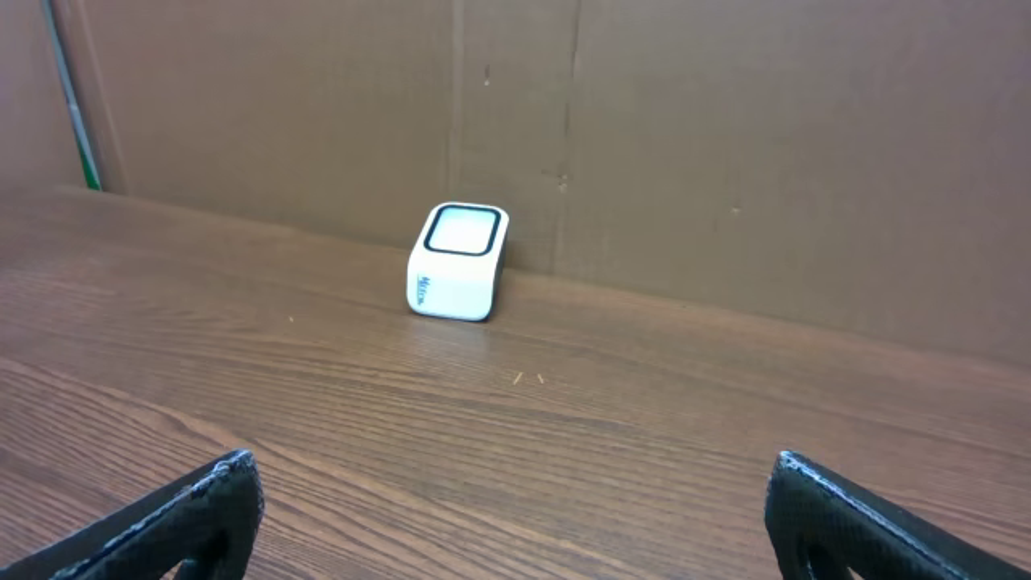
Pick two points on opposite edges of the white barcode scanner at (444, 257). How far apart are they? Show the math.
Actual size ≈ 9.4 cm
Edge pixels: (411, 253), (502, 266)
Apparent size = √((502 − 411)² + (266 − 253)²) = 92 px
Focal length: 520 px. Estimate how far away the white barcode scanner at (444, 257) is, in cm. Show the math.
Distance from the camera = focal length × actual size / apparent size = 520 × 9.4 / 92 = 53.1 cm
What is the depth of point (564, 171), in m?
0.613
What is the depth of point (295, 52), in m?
0.682
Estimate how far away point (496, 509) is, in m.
0.322
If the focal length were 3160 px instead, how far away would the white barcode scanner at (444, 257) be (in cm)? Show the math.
Distance from the camera = focal length × actual size / apparent size = 3160 × 9.4 / 92 = 322.9 cm
